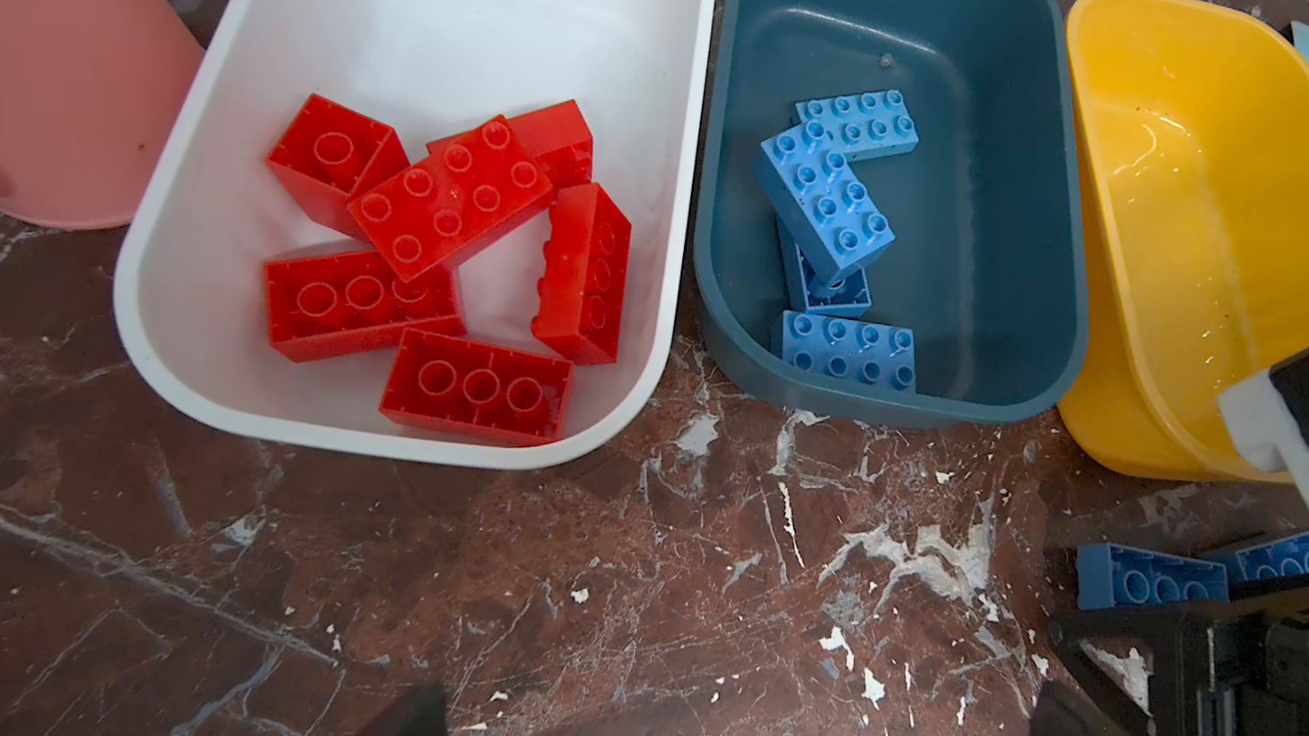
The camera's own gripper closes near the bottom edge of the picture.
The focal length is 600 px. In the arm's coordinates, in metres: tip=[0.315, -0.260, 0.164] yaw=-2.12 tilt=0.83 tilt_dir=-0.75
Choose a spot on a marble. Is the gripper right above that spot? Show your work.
Marble: at (625, 588)
Where the gripper would land: (644, 658)
Gap right in the picture ≈ -0.009 m
Gap up in the picture ≈ 0.024 m
Picture right, in the arm's axes = (cos(yaw), sin(yaw)) = (cos(-2.12), sin(-2.12)) = (-0.522, -0.853)
Picture up, in the arm's axes = (-sin(yaw), cos(yaw)) = (0.853, -0.522)
Move = gap right × picture right + gap up × picture up = -0.009 × (-0.522, -0.853) + 0.024 × (0.853, -0.522) = (0.025, -0.005) m
Goal = tip + move = (0.315, -0.260) + (0.025, -0.005) = (0.340, -0.265) m
Distance to move = √(0.025² + (-0.005)²) = 0.025 m
Lined up (within 0.02 m)? 0.025 ≥ 0.02, so no
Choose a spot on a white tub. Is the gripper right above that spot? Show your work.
White tub: at (480, 0)
Where the gripper would land: (644, 658)
Gap right in the picture ≈ -0.096 m
Gap up in the picture ≈ 0.281 m
Picture right, in the arm's axes = (cos(yaw), sin(yaw)) = (cos(-2.12), sin(-2.12)) = (-0.522, -0.853)
Picture up, in the arm's axes = (-sin(yaw), cos(yaw)) = (0.853, -0.522)
Move = gap right × picture right + gap up × picture up = -0.096 × (-0.522, -0.853) + 0.281 × (0.853, -0.522) = (0.290, -0.065) m
Goal = tip + move = (0.315, -0.260) + (0.290, -0.065) = (0.605, -0.325) m
Distance to move = √(0.290² + (-0.065)²) = 0.297 m
Lined up (within 0.02 m)? 0.297 ≥ 0.02, so no
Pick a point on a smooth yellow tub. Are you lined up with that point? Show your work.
Smooth yellow tub: at (1176, 223)
Where the gripper would land: (644, 658)
Gap right in the picture ≈ 0.307 m
Gap up in the picture ≈ 0.222 m
Picture right, in the arm's axes = (cos(yaw), sin(yaw)) = (cos(-2.12), sin(-2.12)) = (-0.522, -0.853)
Picture up, in the arm's axes = (-sin(yaw), cos(yaw)) = (0.853, -0.522)
Move = gap right × picture right + gap up × picture up = 0.307 × (-0.522, -0.853) + 0.222 × (0.853, -0.522) = (0.029, -0.378) m
Goal = tip + move = (0.315, -0.260) + (0.029, -0.378) = (0.344, -0.638) m
Distance to move = √(0.029² + (-0.378)²) = 0.379 m
Lined up (within 0.02 m)? 0.379 ≥ 0.02, so no
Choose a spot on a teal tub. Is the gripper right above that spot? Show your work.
Teal tub: at (993, 223)
Where the gripper would land: (644, 658)
Gap right in the picture ≈ 0.167 m
Gap up in the picture ≈ 0.193 m
Picture right, in the arm's axes = (cos(yaw), sin(yaw)) = (cos(-2.12), sin(-2.12)) = (-0.522, -0.853)
Picture up, in the arm's axes = (-sin(yaw), cos(yaw)) = (0.853, -0.522)
Move = gap right × picture right + gap up × picture up = 0.167 × (-0.522, -0.853) + 0.193 × (0.853, -0.522) = (0.077, -0.243) m
Goal = tip + move = (0.315, -0.260) + (0.077, -0.243) = (0.392, -0.503) m
Distance to move = √(0.077² + (-0.243)²) = 0.255 m
Lined up (within 0.02 m)? 0.255 ≥ 0.02, so no
